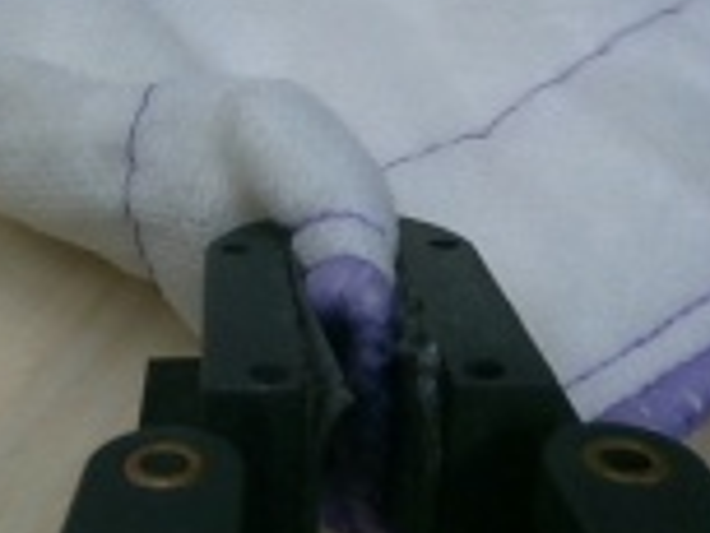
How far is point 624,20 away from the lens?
0.525 feet

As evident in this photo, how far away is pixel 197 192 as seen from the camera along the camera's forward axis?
10.2 cm

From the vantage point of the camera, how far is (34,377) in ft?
0.39

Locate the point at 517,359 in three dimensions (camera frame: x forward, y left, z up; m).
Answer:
(0.080, -0.012, -0.007)

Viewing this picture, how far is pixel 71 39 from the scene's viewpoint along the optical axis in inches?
4.87

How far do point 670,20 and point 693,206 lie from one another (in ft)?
0.13

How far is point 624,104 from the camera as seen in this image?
146 mm

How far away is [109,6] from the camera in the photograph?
132 mm

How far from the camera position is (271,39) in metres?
0.15

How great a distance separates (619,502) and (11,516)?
72 millimetres

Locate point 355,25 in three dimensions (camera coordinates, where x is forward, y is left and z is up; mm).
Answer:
(151, 0, 36)

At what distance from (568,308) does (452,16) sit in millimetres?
54

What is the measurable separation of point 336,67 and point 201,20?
2.1 centimetres

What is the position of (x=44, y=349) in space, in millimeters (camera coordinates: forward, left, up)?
(120, 38, -10)

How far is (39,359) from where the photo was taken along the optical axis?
119 millimetres

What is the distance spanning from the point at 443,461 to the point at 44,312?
6.1 centimetres

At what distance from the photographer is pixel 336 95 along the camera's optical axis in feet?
0.45

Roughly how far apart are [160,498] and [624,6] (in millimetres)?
124
